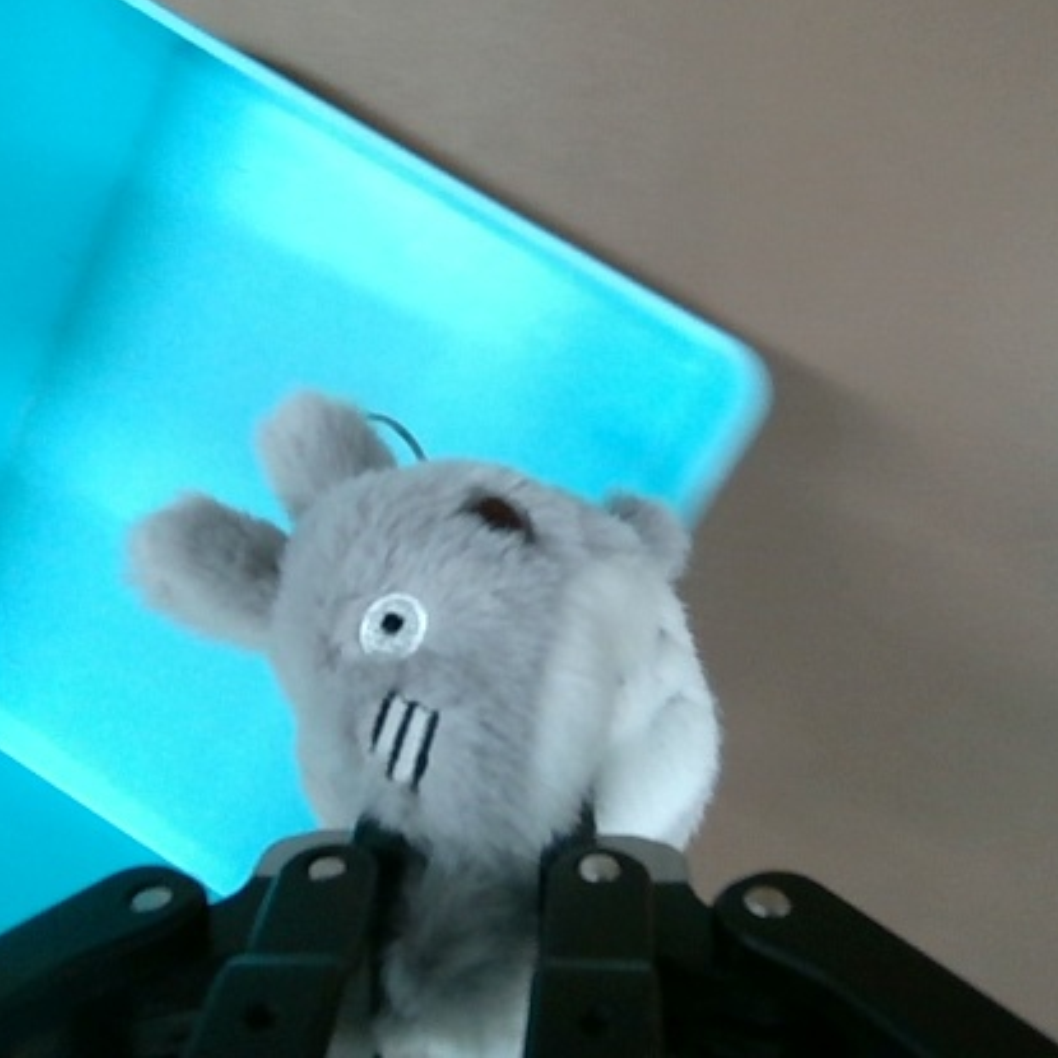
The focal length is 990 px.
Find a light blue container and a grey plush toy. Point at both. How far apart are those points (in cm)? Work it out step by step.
Light blue container: pixel (108, 240), depth ≈ 36.9 cm
Grey plush toy: pixel (470, 630), depth ≈ 13.9 cm
Gap across the image ≈ 18.7 cm
Depth gap = 36.9 − 13.9 = 23.0 cm
Distance = √(gap across the image² + depth gap²) = √(18.7² + 23.0²) = 29.6 cm
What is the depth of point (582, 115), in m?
0.331
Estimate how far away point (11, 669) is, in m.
0.412
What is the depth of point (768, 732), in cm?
36.2
